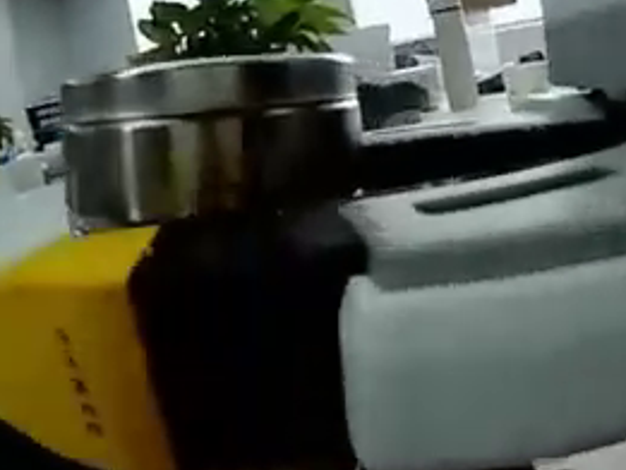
The distance from the camera to the spot at pixel (286,34) is 0.802 meters.
The distance from the camera to the spot at pixel (476,106) is 0.908 meters.
The distance from the camera to the spot at pixel (51,236) is 0.578 meters.
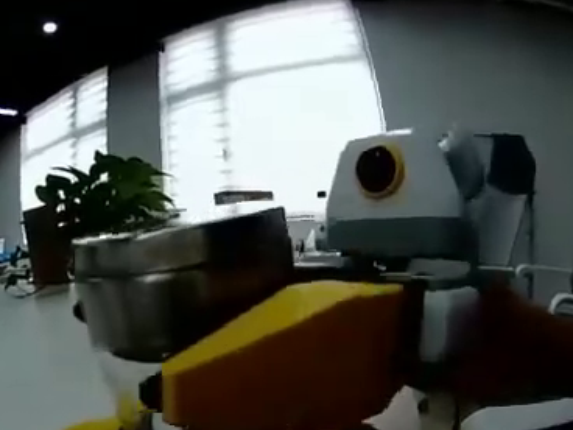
The distance from the camera to the spot at pixel (330,173) is 2.224 meters.
The distance from the camera to the spot at pixel (472,109) is 1.829 meters.
The distance from the camera to the spot at pixel (418,253) is 0.135 meters.
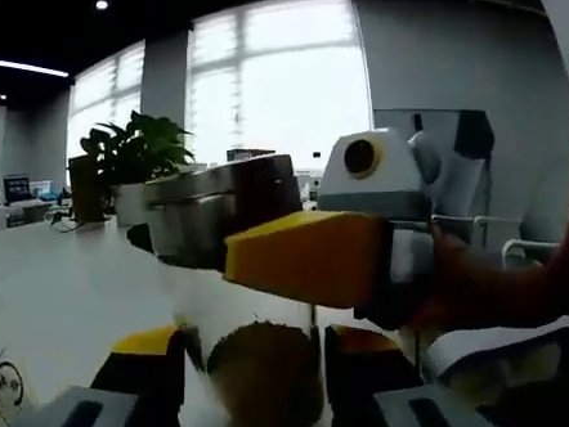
The distance from the camera to the spot at pixel (263,131) is 2.268 meters.
The distance from the camera to the spot at pixel (157,166) is 0.775 meters.
The distance from the camera to the spot at pixel (249,41) is 2.171 meters.
